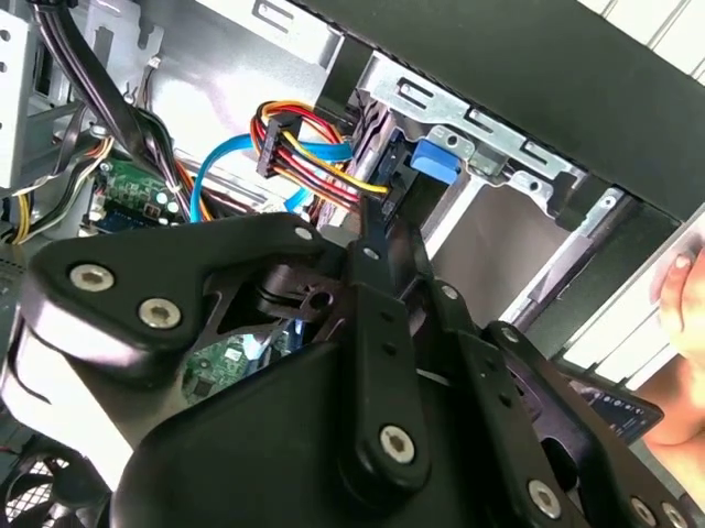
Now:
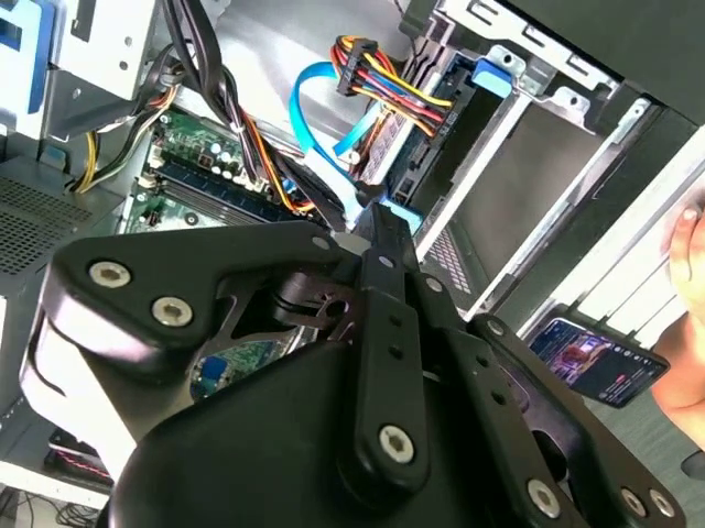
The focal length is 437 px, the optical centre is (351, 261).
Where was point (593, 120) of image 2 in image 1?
[557, 208]
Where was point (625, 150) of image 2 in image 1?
[595, 245]
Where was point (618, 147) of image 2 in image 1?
[587, 241]
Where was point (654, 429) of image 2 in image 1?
hidden
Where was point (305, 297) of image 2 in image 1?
moved
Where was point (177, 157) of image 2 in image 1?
[122, 206]
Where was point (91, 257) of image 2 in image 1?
on the gripper
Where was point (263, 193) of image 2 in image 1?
hidden
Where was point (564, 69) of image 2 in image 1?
[518, 157]
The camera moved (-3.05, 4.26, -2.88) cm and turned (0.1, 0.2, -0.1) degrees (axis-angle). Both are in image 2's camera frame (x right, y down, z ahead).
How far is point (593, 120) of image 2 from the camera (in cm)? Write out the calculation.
Match in image 1: (557, 208)
Lens distortion: small
With the camera's turn undone = (557, 208) rotated by (-0.1, -0.2, 0.1) degrees = (555, 209)
Disparity in y = 209 - 120 = 89 px
Pixels from centre = 209 - 261 = -52 px
Depth = (focal length × move down - pixels from centre × move ahead) / disparity = (437 × 4.26 - (-52) × (-2.88)) / 89 = (1861.62 - 149.76) / 89 = 1711.86 / 89 = 19.2 cm
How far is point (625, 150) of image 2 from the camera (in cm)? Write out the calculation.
Match in image 1: (595, 245)
Lens distortion: small
With the camera's turn undone = (595, 245) rotated by (-0.1, -0.2, 0.1) degrees = (593, 246)
Disparity in y = 246 - 150 = 96 px
Pixels from centre = 246 - 261 = -15 px
Depth = (focal length × move down - pixels from centre × move ahead) / disparity = (437 × 4.26 - (-15) × (-2.88)) / 96 = (1861.62 - 43.2) / 96 = 1818.42 / 96 = 18.9 cm
